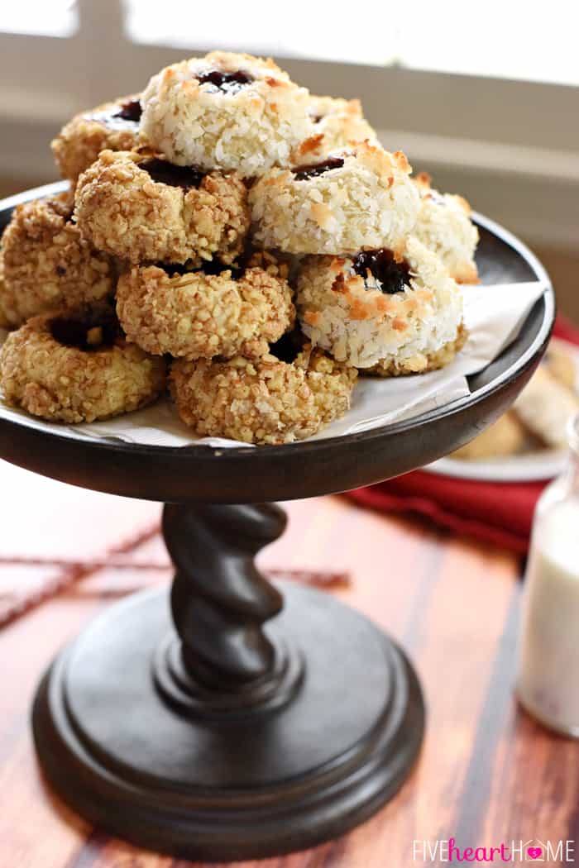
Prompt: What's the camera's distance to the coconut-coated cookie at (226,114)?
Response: Depth: 45 cm.

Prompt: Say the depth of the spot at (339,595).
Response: I'd say 61 cm.

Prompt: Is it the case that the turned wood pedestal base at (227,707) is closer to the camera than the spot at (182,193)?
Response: no

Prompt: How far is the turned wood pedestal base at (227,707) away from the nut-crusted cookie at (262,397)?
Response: Somewhere around 14 cm.

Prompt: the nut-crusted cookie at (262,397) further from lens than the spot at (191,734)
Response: no

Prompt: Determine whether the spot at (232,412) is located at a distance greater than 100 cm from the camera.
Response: no

